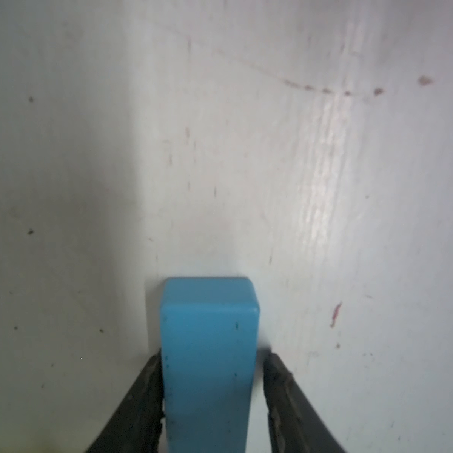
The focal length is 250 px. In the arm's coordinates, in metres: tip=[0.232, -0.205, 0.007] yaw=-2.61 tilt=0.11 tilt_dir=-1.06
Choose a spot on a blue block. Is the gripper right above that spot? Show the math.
Blue block: at (209, 345)
Spot straight below the gripper: (215, 367)
Gap right in the picture ≈ -0.001 m
Gap up in the picture ≈ 0.022 m
Picture right, in the arm's axes = (cos(yaw), sin(yaw)) = (cos(-2.61), sin(-2.61)) = (-0.862, -0.507)
Picture up, in the arm's axes = (-sin(yaw), cos(yaw)) = (0.507, -0.862)
Move = gap right × picture right + gap up × picture up = -0.001 × (-0.862, -0.507) + 0.022 × (0.507, -0.862) = (0.012, -0.018) m
Target = tip + move = (0.232, -0.205) + (0.012, -0.018) = (0.244, -0.223) m
Distance to move = √(0.012² + (-0.018)²) = 0.022 m
Lined up (within 0.02 m)? 0.022 ≥ 0.02, so no
